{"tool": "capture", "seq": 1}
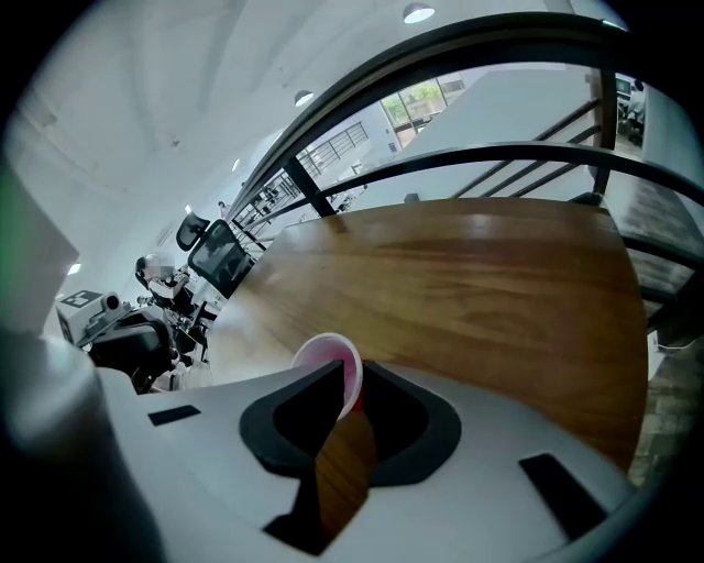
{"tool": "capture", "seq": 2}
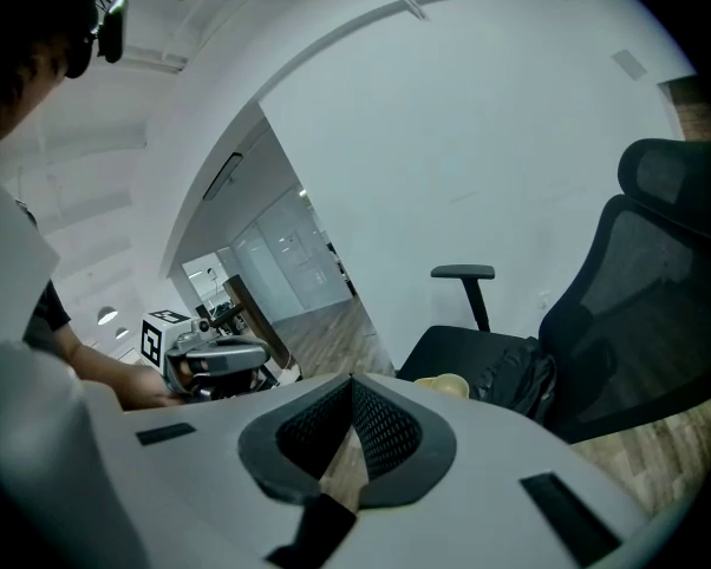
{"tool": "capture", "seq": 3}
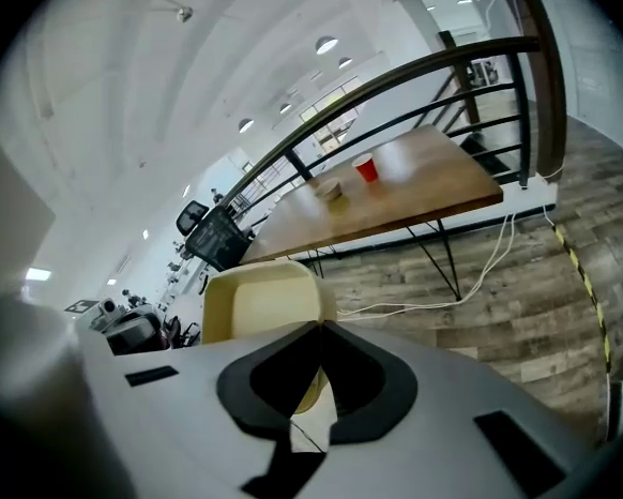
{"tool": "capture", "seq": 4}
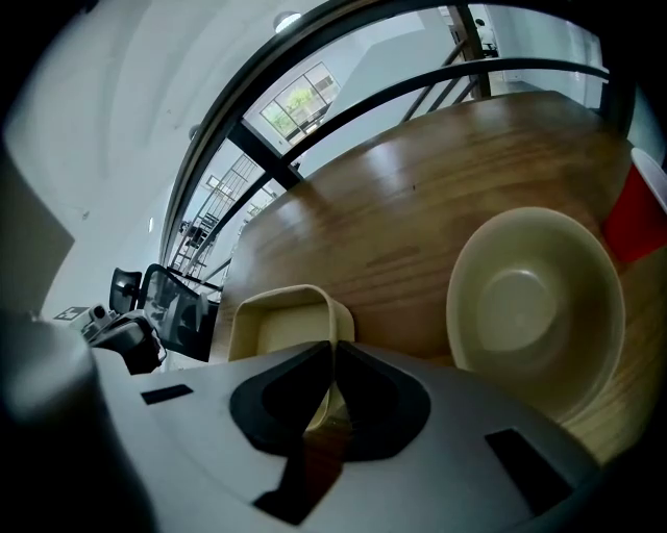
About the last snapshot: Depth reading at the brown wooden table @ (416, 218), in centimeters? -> Roughly 12.7 centimetres from the viewpoint.
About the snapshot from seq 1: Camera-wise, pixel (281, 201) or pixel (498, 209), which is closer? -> Looks like pixel (498, 209).
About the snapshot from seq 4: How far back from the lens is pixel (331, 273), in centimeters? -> I'd estimate 15.7 centimetres.
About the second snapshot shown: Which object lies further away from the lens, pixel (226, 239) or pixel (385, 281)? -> Pixel (226, 239) lies farther out.
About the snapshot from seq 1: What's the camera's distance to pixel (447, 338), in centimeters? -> 16.2 centimetres or so.
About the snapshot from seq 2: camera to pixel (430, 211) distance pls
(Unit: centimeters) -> Close to 77.6 centimetres.
